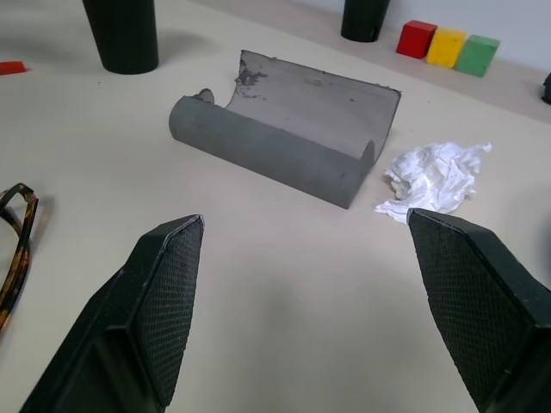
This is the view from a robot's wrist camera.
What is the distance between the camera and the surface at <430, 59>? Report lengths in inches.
18.6 inches
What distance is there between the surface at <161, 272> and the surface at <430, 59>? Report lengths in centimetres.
51.8 centimetres
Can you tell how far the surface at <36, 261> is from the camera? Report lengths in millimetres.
176 millimetres
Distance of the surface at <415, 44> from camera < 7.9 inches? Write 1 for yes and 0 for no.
0
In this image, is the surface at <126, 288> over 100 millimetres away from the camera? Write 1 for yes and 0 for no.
0
